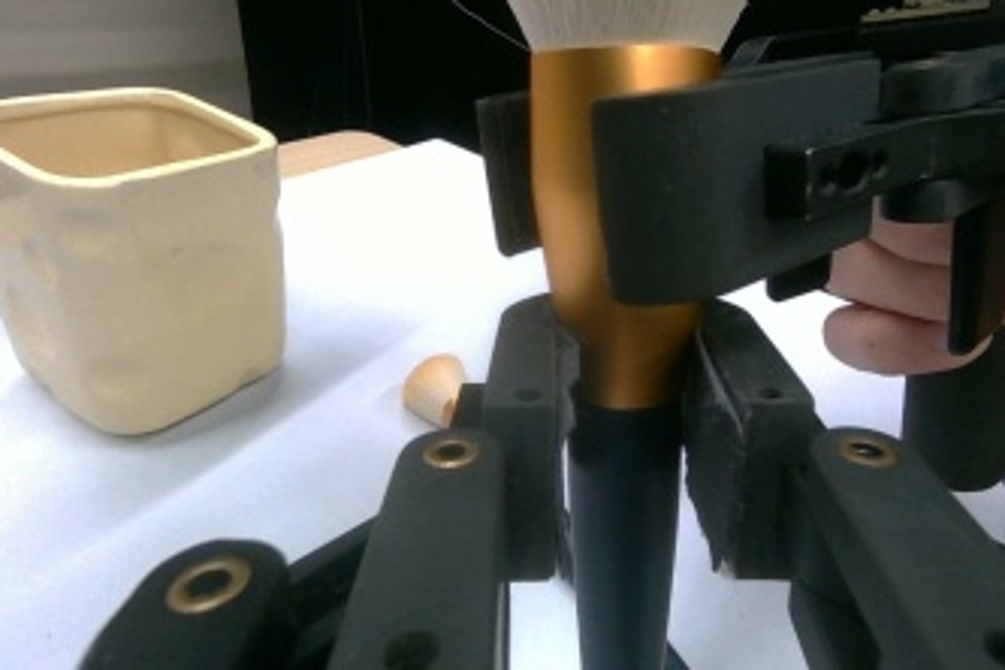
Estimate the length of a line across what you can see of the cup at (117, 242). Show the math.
Actual size ≈ 13.3 cm
Opposite edges: (105, 92), (133, 432)
Size in the image = √((133 - 105)² + (432 - 92)²) = 341 px
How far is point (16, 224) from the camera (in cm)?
20.6
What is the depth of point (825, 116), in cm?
8.0
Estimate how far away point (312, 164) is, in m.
0.548
